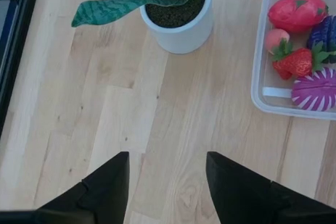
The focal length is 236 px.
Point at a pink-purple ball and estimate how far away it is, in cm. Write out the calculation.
Location: (318, 88)
Endpoints: (312, 76), (327, 110)
Apparent span = √((327 − 312)² + (110 − 76)²) = 37 px
Real span ≈ 4.6 cm
Depth = focal length × real span ÷ apparent span = 236 × 4.6 ÷ 37 = 29.3 cm
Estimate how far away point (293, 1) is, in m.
0.284
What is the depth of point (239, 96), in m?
0.341
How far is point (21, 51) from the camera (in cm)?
46.6
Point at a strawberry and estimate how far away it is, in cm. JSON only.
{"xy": [297, 62], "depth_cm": 27.7}
